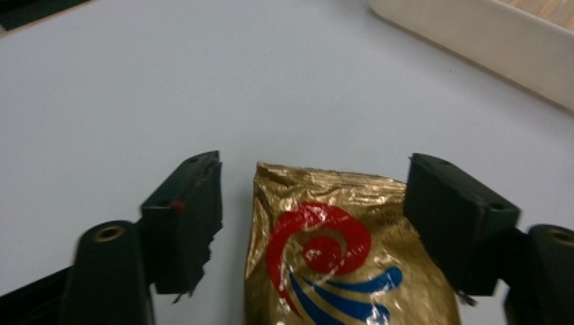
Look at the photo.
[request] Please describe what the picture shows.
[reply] The picture shows a shiny gold packet with a red and blue design between two black gripper jaws on a pale surface, with the edge of a cream-coloured object at the upper right.
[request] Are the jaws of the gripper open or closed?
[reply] The jaws of the gripper are open.
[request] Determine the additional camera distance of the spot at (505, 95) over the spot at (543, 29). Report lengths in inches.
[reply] 1.4 inches
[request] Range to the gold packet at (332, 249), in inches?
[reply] 4.9 inches
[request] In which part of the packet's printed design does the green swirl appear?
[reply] The printed design has no green swirl; its swirl is red, with blue streaks below it.
